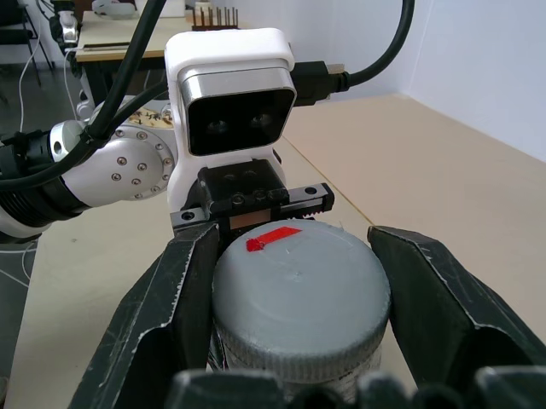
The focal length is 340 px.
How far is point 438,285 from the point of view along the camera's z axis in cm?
6.6

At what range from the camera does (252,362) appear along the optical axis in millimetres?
74

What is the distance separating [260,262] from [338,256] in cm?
2.1

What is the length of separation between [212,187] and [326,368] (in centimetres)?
8.6

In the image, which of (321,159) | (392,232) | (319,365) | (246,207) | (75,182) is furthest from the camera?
(321,159)

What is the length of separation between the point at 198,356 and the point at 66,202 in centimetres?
18.9

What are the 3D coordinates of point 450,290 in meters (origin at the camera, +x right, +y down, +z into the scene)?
(0.034, 0.016, 0.063)

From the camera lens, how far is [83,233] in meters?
0.393

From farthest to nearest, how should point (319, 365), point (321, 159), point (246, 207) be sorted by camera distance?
point (321, 159) → point (246, 207) → point (319, 365)

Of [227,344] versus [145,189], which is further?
[145,189]

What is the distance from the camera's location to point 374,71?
5.63 inches

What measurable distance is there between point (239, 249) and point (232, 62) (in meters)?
0.062

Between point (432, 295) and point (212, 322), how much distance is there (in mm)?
52

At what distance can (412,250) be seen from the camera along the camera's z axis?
3.09 inches

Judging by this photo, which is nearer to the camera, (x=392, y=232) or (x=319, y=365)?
(x=319, y=365)

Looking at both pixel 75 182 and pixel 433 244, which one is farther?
pixel 75 182

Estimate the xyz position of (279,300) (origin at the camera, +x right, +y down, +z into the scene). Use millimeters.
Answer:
(2, 23, 81)

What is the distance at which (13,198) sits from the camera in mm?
203

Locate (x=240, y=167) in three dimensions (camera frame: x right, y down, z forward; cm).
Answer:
(-1.3, -1.6, 15.0)

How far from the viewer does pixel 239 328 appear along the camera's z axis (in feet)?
0.251

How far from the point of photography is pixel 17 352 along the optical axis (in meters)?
0.279

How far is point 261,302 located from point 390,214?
0.397 meters

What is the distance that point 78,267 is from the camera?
1.162ft
